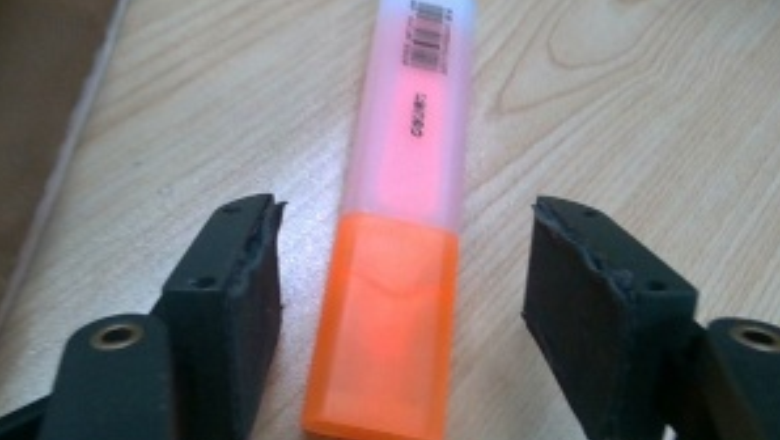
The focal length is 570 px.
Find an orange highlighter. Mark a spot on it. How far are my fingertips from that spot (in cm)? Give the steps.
Where the fingertips would meet: at (394, 224), depth ≈ 10.8 cm
Orange highlighter: at (404, 210), depth ≈ 11.2 cm
Ahead = object depth - fingertip depth = 11.2 - 10.8 = 0.4 cm
Right of the fingertips ≈ 0.2 cm
Down from the fingertips ≈ -0.3 cm
Straight-line distance = sqrt(ahead^2 + right^2 + down^2) = sqrt(0.4^2 + 0.2^2 + (-0.3)^2) = 0.5 cm
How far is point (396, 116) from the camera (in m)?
0.123
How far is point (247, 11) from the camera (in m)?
0.153
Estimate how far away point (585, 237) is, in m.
0.086
